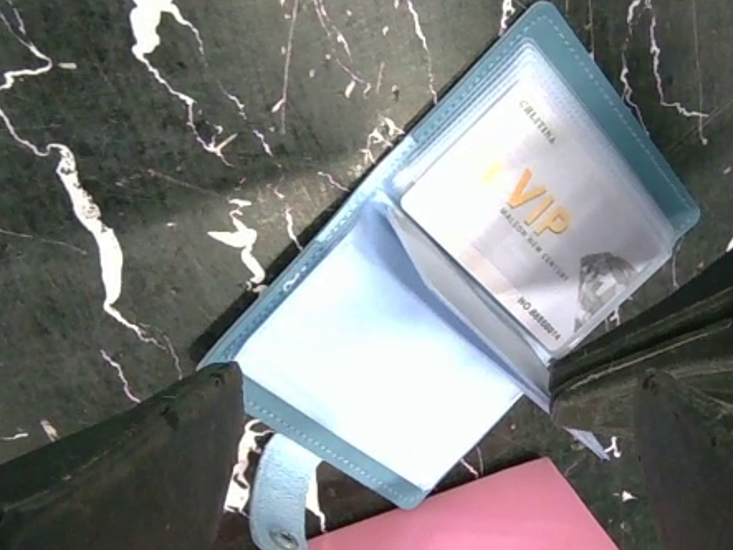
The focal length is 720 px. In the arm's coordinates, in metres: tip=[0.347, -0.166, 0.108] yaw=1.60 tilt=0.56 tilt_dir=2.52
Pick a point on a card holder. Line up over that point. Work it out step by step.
Card holder: pixel (369, 355)
Spot straight below the gripper: (336, 237)
Gap right in the picture ≈ 0.008 m
Gap up in the picture ≈ -0.042 m
Picture right, in the arm's axes = (cos(yaw), sin(yaw)) = (cos(1.60), sin(1.60)) = (-0.029, 1.000)
Picture up, in the arm's axes = (-sin(yaw), cos(yaw)) = (-1.000, -0.029)
Move = gap right × picture right + gap up × picture up = 0.008 × (-0.029, 1.000) + (-0.042) × (-1.000, -0.029) = (0.042, 0.009) m
Target = tip + move = (0.347, -0.166) + (0.042, 0.009) = (0.389, -0.157) m
Length of the move = √(0.042² + 0.009²) = 0.043 m
Lined up to begin with (within 0.02 m)? 0.043 ≥ 0.02, so no
